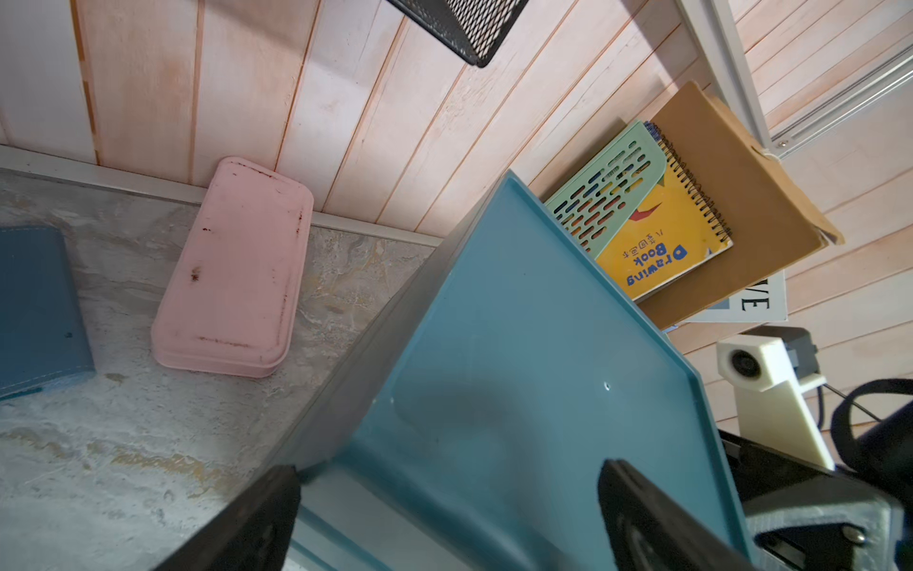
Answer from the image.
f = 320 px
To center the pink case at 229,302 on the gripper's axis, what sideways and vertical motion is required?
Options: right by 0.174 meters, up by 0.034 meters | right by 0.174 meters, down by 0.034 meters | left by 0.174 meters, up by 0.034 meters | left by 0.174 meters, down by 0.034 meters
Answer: left by 0.174 meters, down by 0.034 meters
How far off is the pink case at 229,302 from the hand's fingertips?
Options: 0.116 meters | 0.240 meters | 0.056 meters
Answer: 0.240 meters
